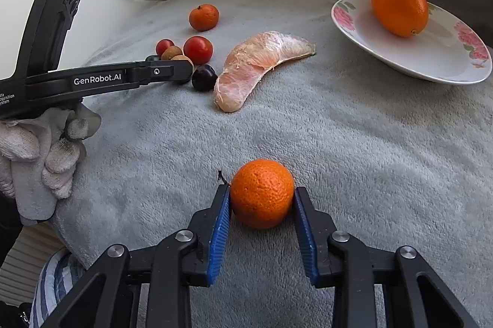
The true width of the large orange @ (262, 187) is 30mm.
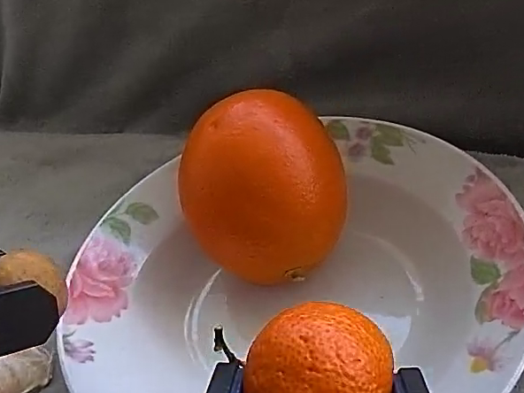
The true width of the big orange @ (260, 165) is 63mm.
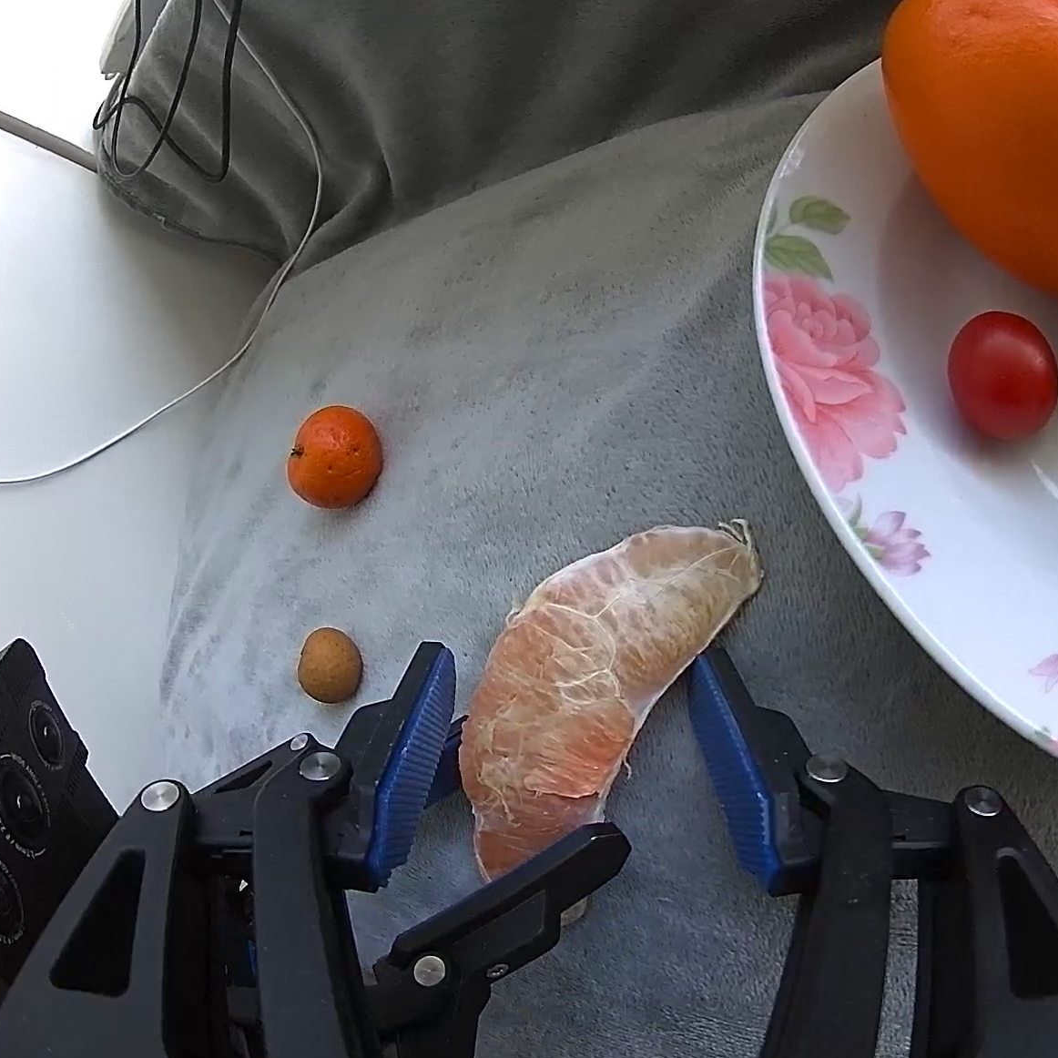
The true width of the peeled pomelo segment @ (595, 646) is 37mm.
